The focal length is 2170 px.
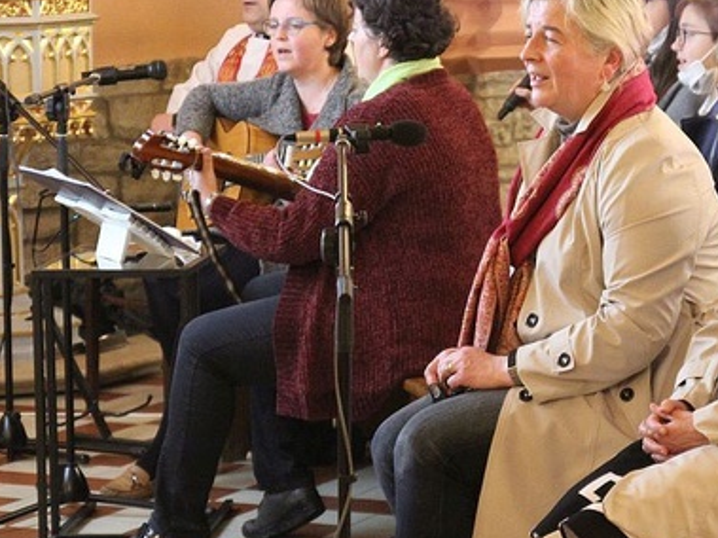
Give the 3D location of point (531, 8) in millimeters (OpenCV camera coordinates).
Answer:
(344, -521, 4325)

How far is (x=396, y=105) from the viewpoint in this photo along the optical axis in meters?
4.91

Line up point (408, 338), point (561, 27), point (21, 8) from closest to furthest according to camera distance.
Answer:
1. point (561, 27)
2. point (408, 338)
3. point (21, 8)

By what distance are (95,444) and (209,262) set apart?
673 mm

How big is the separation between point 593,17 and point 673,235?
46cm

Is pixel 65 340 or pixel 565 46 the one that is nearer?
pixel 565 46

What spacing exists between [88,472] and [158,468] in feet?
3.72

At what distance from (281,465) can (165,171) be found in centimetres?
101

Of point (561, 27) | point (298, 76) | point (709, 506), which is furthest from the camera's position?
point (298, 76)

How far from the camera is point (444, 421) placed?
166 inches

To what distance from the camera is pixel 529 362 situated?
4189 millimetres

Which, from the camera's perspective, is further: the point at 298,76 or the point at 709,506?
the point at 298,76

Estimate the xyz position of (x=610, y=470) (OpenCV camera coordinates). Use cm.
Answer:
(45, 36, 387)

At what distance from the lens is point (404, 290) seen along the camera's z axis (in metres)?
4.99

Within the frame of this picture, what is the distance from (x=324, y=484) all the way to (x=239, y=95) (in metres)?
1.15

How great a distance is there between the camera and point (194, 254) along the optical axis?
5.62 meters

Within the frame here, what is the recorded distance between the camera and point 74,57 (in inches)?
306

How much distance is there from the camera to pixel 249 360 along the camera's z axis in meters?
5.36

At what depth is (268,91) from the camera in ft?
20.3

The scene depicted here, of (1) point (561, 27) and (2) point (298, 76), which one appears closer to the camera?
(1) point (561, 27)

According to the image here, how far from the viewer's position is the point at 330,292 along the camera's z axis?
202 inches

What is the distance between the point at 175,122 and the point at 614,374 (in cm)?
278

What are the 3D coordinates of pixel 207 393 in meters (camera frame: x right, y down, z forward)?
(-0.37, 0.31, 5.38)
